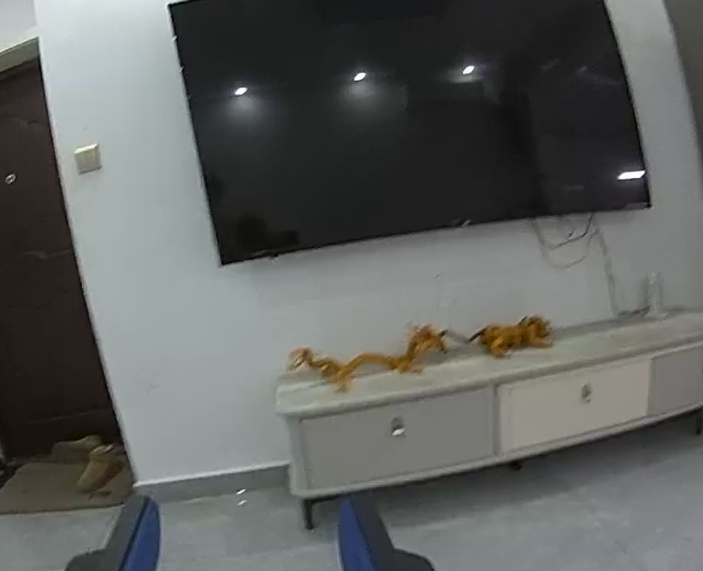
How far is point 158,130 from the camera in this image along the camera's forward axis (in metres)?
1.56

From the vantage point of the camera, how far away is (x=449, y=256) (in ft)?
5.62

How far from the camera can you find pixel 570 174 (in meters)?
1.67

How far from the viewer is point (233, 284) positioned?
5.401 feet

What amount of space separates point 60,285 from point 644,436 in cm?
251.7

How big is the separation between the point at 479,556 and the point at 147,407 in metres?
1.18

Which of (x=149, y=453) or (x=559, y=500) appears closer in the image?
(x=559, y=500)

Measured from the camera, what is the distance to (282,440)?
174.6cm

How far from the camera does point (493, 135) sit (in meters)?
1.62

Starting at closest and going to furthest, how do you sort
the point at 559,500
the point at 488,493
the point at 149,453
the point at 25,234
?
the point at 559,500 → the point at 488,493 → the point at 149,453 → the point at 25,234

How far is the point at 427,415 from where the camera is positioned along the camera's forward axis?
1479 mm

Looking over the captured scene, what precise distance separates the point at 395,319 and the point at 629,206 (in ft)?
3.14

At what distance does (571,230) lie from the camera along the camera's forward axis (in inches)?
69.34

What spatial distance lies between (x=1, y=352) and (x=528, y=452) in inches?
92.50

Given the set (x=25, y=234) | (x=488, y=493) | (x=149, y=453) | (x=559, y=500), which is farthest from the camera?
(x=25, y=234)

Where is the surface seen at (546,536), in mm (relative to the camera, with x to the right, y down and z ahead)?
(570, 658, 1289)

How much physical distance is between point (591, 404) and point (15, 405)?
2524mm

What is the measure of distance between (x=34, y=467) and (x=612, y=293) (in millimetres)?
2625

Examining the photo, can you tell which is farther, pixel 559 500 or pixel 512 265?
pixel 512 265

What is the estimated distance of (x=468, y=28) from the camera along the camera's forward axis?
1566 millimetres

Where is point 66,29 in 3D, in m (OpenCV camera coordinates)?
(-0.912, -0.928, 1.487)

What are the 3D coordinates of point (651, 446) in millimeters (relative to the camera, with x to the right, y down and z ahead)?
(1112, 514, 1638)

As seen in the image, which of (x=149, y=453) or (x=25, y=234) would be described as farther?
(x=25, y=234)
